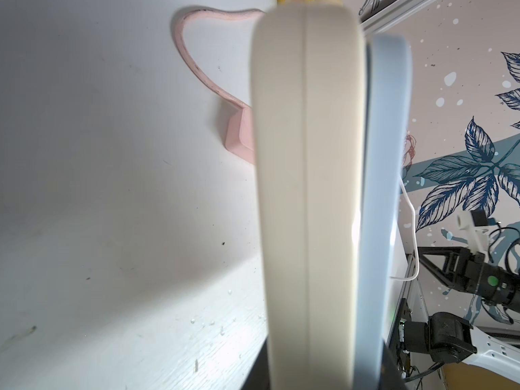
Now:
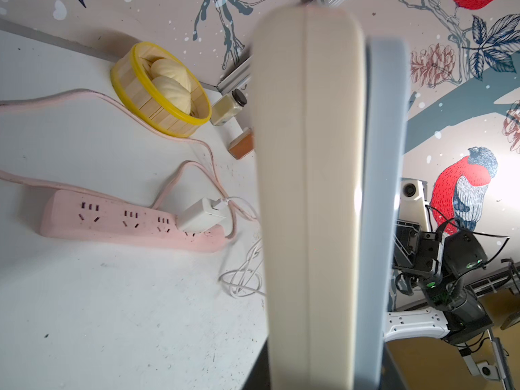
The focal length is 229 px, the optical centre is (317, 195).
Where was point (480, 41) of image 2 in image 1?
out of view
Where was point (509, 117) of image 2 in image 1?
out of view
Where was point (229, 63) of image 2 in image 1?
[367, 8]
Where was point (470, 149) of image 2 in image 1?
out of view
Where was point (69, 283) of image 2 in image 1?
[239, 199]
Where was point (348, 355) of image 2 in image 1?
moved
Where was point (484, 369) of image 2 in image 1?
out of view
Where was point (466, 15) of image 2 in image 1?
out of view
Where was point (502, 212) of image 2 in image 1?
out of view
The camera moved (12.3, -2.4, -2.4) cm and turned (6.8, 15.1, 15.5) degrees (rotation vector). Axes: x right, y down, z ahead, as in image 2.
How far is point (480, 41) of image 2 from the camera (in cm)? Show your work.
Same point in image 1: out of view, so can't triangulate
Estimated depth ≈ 66.4 cm
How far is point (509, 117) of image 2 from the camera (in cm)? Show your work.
Same point in image 1: out of view, so can't triangulate
Estimated depth ≈ 69.4 cm
